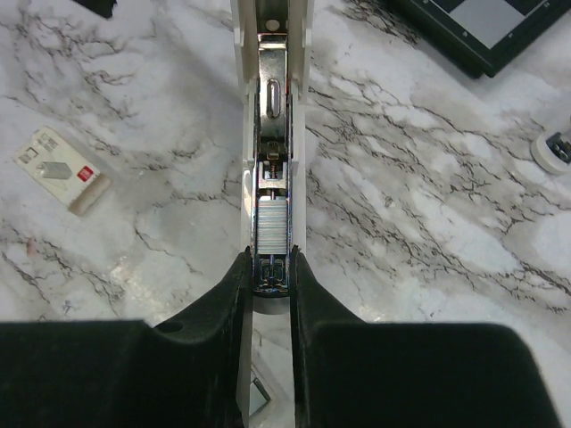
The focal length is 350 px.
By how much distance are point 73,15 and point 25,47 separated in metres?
0.043

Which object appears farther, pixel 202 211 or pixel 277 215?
pixel 202 211

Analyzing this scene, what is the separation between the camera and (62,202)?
212 mm

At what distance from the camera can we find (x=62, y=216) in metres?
0.226

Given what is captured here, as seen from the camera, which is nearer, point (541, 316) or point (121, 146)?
point (541, 316)

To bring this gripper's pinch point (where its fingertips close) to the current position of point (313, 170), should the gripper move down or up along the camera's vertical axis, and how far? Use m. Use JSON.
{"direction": "up", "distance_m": 0.049}

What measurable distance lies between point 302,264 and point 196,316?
0.053 meters

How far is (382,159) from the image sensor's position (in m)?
0.229

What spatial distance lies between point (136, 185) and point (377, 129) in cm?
16.4

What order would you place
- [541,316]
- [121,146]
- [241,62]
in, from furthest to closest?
[121,146] → [541,316] → [241,62]

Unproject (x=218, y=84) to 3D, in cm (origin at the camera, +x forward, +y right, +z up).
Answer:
(24.7, -4.9, 9.3)

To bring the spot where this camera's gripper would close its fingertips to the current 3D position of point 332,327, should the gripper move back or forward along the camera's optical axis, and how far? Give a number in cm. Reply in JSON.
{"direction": "back", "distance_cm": 11.4}

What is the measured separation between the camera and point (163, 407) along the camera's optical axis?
46 millimetres

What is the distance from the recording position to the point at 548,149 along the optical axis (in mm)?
219

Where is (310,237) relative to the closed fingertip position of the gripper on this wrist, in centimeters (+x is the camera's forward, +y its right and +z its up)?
(6.9, 2.0, 0.6)

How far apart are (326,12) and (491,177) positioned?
16.6 centimetres

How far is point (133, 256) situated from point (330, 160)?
0.140 metres

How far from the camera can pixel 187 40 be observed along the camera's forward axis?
25.6 cm

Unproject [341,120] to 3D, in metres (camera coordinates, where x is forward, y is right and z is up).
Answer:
(0.237, 0.036, 0.064)

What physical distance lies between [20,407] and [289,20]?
142 millimetres

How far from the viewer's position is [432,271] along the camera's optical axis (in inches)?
8.30

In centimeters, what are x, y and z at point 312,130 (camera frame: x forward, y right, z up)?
(23.6, 1.7, 5.7)

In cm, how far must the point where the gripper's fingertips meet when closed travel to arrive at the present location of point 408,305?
10.2

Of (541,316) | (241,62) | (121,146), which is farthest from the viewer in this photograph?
(121,146)

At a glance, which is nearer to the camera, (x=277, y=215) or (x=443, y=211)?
(x=277, y=215)

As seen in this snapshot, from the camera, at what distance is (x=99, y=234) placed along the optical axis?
8.77 inches

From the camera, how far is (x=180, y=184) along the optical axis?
0.229 metres
